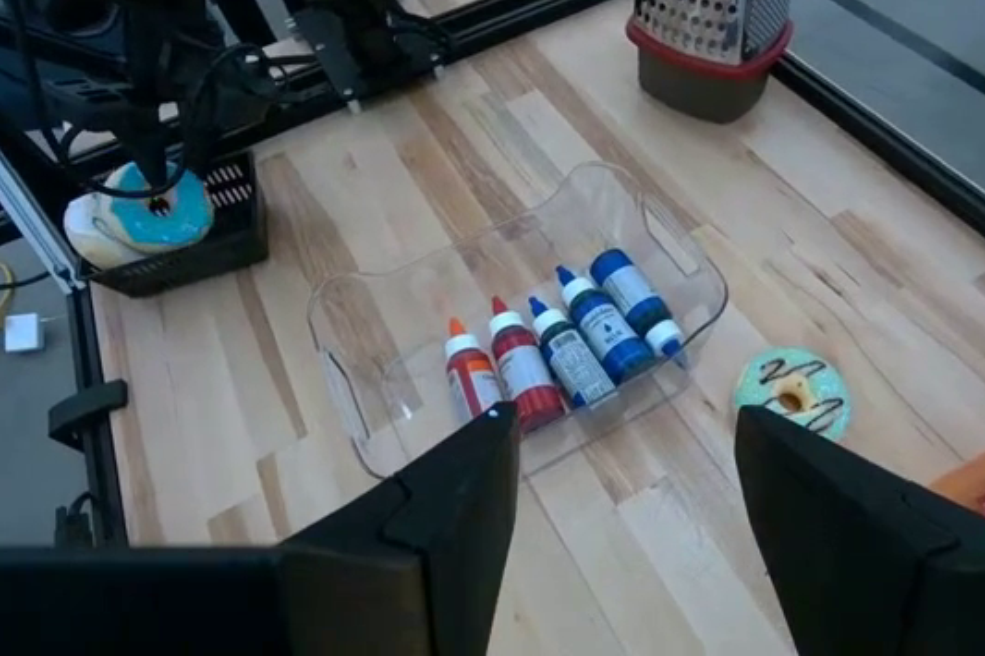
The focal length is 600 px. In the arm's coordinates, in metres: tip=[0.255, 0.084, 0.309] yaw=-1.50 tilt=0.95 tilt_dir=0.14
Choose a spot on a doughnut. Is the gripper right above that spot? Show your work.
Doughnut: pixel (791, 385)
Where the gripper would land: (643, 640)
Error right in the picture ≈ 0.118 m
Error up in the picture ≈ 0.164 m
Picture right, in the arm's axes = (cos(yaw), sin(yaw)) = (cos(-1.50), sin(-1.50)) = (0.071, -0.997)
Picture up, in the arm's axes = (-sin(yaw), cos(yaw)) = (0.997, 0.071)
Move = error right × picture right + error up × picture up = 0.118 × (0.071, -0.997) + 0.164 × (0.997, 0.071) = (0.172, -0.106) m
Target = tip + move = (0.255, 0.084) + (0.172, -0.106) = (0.427, -0.022) m
Distance to move = √(0.172² + (-0.106)²) = 0.202 m
Lined up (within 0.02 m)? 0.202 ≥ 0.02, so no
